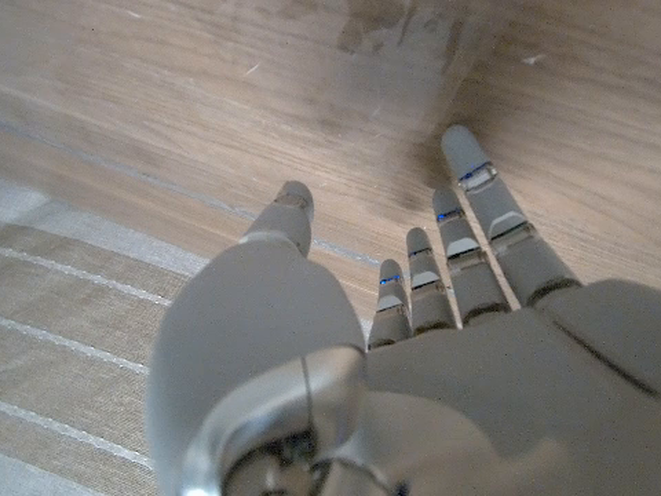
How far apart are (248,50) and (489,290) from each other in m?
0.137

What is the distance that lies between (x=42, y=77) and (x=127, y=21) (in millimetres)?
113

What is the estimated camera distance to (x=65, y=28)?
0.169m

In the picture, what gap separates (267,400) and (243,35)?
14.3 centimetres

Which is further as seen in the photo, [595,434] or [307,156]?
[307,156]

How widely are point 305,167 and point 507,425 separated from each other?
17.0 cm

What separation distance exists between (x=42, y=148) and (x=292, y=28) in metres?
0.313

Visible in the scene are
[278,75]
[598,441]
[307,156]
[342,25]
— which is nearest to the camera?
[598,441]

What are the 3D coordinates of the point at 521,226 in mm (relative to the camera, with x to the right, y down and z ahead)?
(61, -6, 97)

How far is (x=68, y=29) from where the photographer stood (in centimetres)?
17.0

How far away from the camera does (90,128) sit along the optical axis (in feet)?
0.812

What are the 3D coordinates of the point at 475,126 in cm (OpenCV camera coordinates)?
(6.2, -4.8, 13.2)

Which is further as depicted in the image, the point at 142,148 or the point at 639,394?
the point at 142,148

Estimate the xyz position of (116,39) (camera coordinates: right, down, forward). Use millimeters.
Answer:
(-110, -98, 164)

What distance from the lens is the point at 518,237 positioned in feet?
0.312

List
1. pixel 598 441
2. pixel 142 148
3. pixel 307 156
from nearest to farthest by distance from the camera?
pixel 598 441, pixel 307 156, pixel 142 148

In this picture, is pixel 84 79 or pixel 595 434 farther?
pixel 84 79

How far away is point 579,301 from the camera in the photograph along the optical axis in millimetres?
62

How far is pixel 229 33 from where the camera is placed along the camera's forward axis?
0.457ft

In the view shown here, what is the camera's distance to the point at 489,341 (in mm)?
61

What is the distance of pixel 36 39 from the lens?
18.4 centimetres

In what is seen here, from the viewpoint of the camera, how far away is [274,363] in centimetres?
4.5

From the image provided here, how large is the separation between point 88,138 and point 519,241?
1.047 ft
